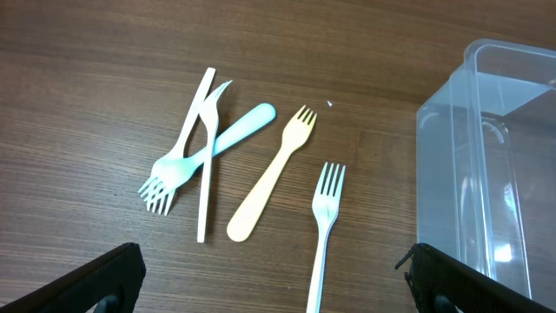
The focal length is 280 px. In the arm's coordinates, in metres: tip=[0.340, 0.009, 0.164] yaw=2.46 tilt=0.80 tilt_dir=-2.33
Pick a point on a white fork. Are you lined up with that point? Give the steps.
White fork: at (327, 196)
Going straight down, the gripper lands at: (261, 257)
Error right in the image: about 0.063 m
Error up in the image: about 0.059 m
Image right, in the arm's axes = (cos(yaw), sin(yaw)) = (cos(2.46), sin(2.46)) = (-0.777, 0.630)
Image up, in the arm's axes = (-sin(yaw), cos(yaw)) = (-0.630, -0.777)
Move = error right * image right + error up * image up = 0.063 * (-0.777, 0.630) + 0.059 * (-0.630, -0.777) = (-0.086, -0.006) m
Goal = tip + move = (0.340, 0.009) + (-0.086, -0.006) = (0.254, 0.003) m
Distance to move = sqrt((-0.086)^2 + (-0.006)^2) = 0.086 m
Lined up (within 0.02 m)? 0.086 >= 0.02, so no
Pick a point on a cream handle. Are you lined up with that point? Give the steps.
Cream handle: at (244, 220)
Going straight down, the gripper lands at: (261, 257)
Error right in the image: about -0.018 m
Error up in the image: about 0.033 m
Image right, in the arm's axes = (cos(yaw), sin(yaw)) = (cos(2.46), sin(2.46)) = (-0.777, 0.630)
Image up, in the arm's axes = (-sin(yaw), cos(yaw)) = (-0.630, -0.777)
Move = error right * image right + error up * image up = -0.018 * (-0.777, 0.630) + 0.033 * (-0.630, -0.777) = (-0.007, -0.037) m
Goal = tip + move = (0.340, 0.009) + (-0.007, -0.037) = (0.333, -0.028) m
Distance to move = sqrt((-0.007)^2 + (-0.037)^2) = 0.038 m
Lined up (within 0.02 m)? 0.038 >= 0.02, so no
